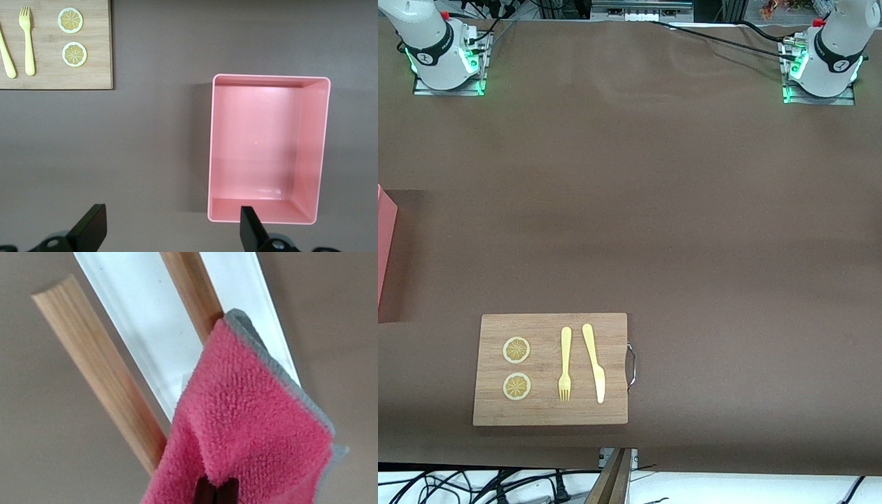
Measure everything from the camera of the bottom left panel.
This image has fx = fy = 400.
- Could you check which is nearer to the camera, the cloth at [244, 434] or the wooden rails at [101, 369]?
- The wooden rails
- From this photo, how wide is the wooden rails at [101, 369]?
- 15 mm
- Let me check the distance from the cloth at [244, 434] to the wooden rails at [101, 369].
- 60 mm
